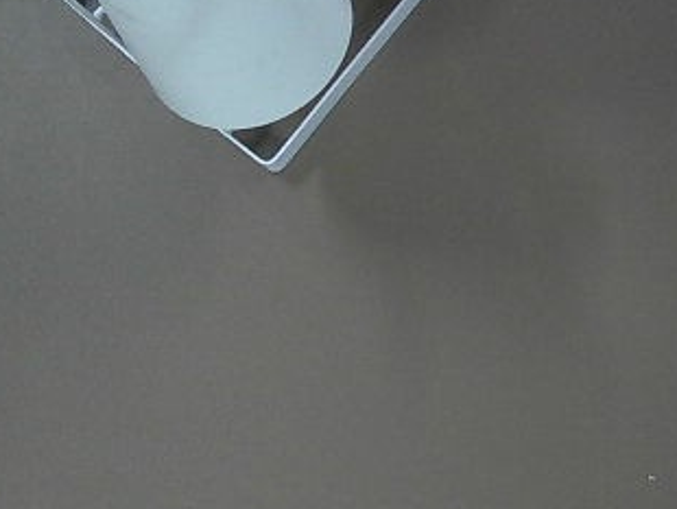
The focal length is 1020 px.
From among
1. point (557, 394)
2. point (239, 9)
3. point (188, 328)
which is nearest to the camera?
point (239, 9)

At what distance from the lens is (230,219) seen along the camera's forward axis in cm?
43.8

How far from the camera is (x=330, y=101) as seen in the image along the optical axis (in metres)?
0.433

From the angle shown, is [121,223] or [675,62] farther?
[121,223]

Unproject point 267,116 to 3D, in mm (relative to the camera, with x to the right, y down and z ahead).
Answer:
(-24, -46, 347)

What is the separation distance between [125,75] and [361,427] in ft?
0.607

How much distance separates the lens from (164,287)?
43.9 centimetres

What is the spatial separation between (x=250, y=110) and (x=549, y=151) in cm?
13.8

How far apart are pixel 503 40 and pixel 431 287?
0.358 ft

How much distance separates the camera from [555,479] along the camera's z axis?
0.397 meters

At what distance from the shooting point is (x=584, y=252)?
408 mm

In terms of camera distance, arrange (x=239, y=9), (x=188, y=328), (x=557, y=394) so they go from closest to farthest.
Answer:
(x=239, y=9), (x=557, y=394), (x=188, y=328)

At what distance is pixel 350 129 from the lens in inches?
17.06

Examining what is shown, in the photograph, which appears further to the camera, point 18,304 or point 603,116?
point 18,304

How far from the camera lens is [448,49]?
0.430 meters

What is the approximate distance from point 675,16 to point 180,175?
0.220 meters

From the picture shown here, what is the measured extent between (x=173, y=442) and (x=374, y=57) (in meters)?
0.183

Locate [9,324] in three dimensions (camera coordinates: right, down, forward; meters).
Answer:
(-0.140, 0.030, 0.449)

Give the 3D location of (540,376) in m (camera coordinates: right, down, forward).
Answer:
(0.081, 0.049, 0.404)

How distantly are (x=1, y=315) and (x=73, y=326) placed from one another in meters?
0.033

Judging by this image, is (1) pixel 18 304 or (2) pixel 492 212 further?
(1) pixel 18 304

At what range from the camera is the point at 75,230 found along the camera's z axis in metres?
0.450

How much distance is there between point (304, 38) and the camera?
0.329 m
